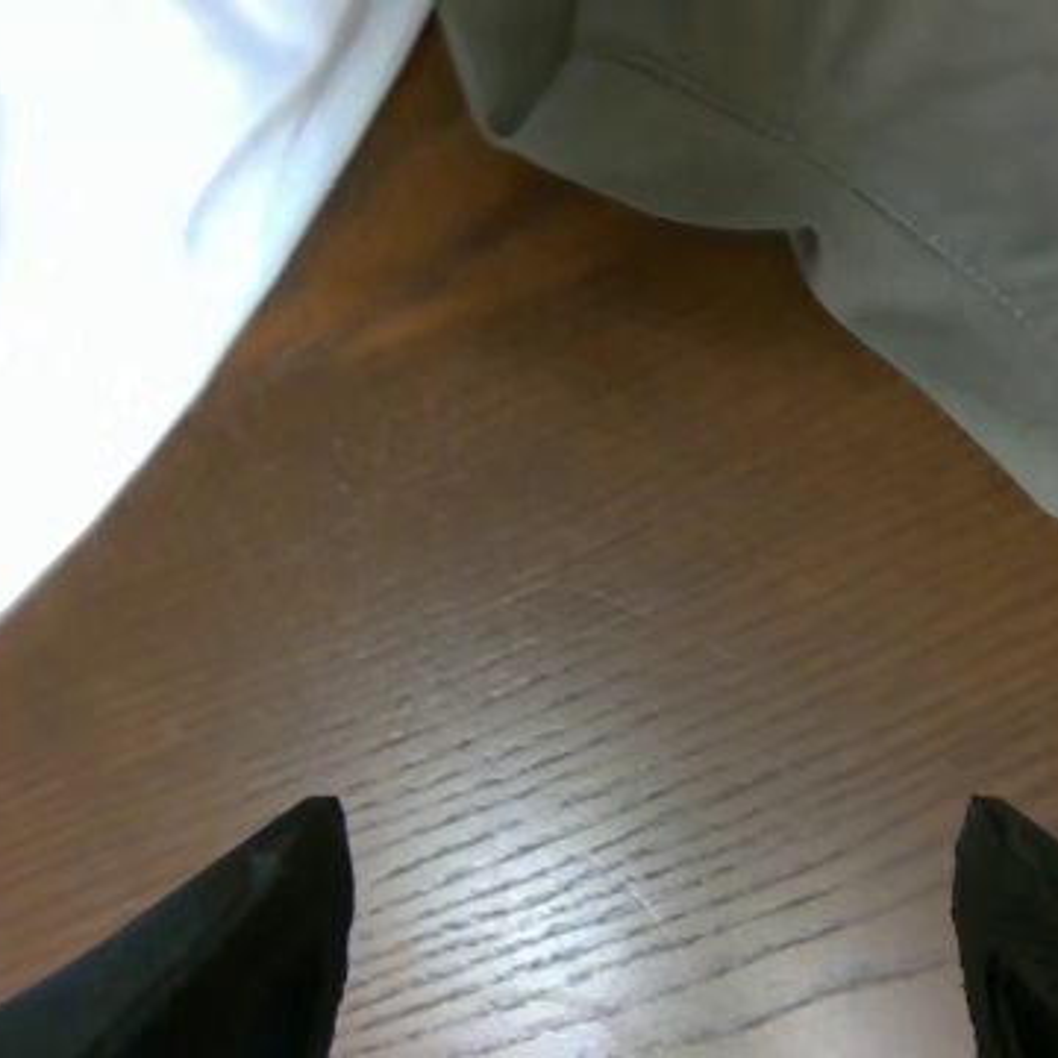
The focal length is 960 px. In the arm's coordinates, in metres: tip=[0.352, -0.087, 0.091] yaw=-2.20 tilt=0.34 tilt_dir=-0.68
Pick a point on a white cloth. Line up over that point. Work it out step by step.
White cloth: pixel (16, 216)
Where the gripper would land: (642, 649)
Error right in the image: about -0.122 m
Error up in the image: about 0.086 m
Image right, in the arm's axes = (cos(yaw), sin(yaw)) = (cos(-2.20), sin(-2.20)) = (-0.589, -0.808)
Image up, in the arm's axes = (-sin(yaw), cos(yaw)) = (0.808, -0.589)
Move = error right * image right + error up * image up = -0.122 * (-0.589, -0.808) + 0.086 * (0.808, -0.589) = (0.141, 0.048) m
New position = tip + move = (0.352, -0.087) + (0.141, 0.048) = (0.493, -0.039) m
Length of the move = sqrt(0.141^2 + 0.048^2) = 0.149 m
Already lined up (within 0.02 m)? 0.149 >= 0.02, so no
